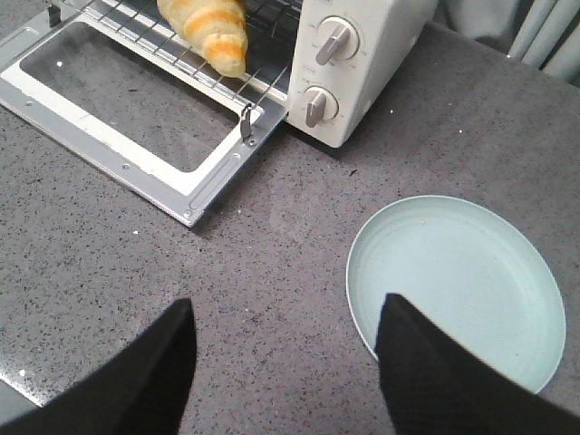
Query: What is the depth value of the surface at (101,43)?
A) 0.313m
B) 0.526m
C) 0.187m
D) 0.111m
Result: B) 0.526m
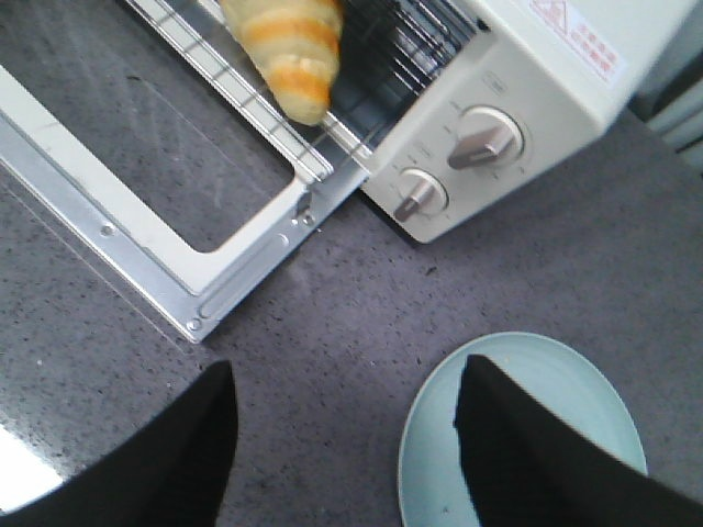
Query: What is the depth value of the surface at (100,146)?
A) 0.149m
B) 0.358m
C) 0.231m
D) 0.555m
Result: B) 0.358m
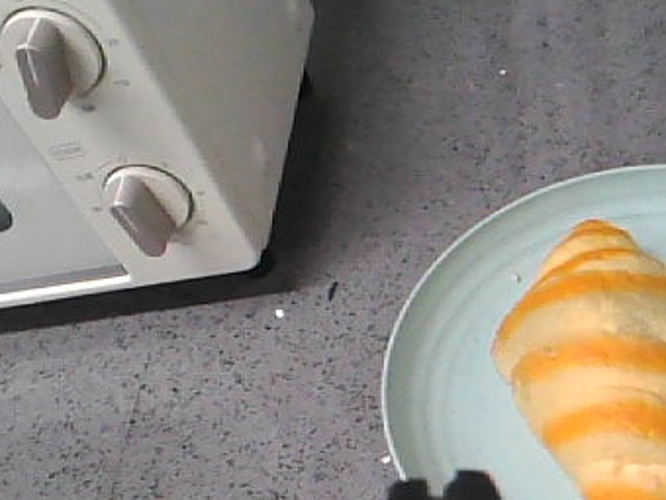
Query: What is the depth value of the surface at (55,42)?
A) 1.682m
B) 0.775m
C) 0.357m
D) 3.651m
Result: C) 0.357m
